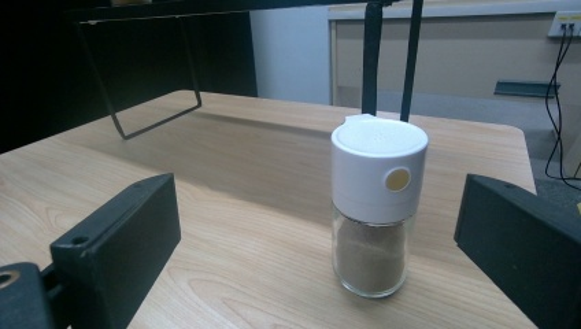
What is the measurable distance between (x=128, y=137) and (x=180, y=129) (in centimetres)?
11.9

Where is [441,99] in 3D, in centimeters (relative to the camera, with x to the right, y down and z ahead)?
(86.6, -37.1, 169.2)

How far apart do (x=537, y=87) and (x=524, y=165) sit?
1.332 metres

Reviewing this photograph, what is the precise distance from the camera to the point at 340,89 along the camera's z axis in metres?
2.076

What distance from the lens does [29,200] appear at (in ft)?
1.594

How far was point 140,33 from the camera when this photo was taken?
4.456ft

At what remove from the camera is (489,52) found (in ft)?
4.821

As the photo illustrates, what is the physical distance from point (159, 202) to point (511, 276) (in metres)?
0.096

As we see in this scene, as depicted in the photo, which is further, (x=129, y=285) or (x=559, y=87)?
(x=559, y=87)

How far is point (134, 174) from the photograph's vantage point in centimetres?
54.3

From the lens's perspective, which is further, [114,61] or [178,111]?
[114,61]

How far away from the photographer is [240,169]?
53.6 centimetres

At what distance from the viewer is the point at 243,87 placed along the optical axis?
2.155 meters

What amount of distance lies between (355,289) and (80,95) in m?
1.311

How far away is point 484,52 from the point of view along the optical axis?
4.861ft

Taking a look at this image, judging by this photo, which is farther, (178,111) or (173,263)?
(178,111)

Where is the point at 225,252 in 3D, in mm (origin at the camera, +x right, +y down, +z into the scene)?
(-77, 106, 356)

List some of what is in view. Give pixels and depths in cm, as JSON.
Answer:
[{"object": "shaker", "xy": [377, 211], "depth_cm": 22.5}]
